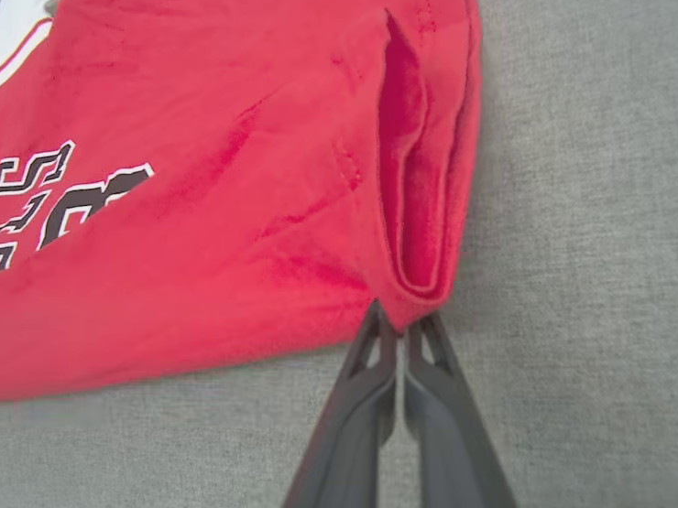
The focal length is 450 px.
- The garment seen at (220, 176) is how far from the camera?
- 19.0 cm
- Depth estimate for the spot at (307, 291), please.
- 15.4 cm
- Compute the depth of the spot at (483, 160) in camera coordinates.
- 13.4 cm
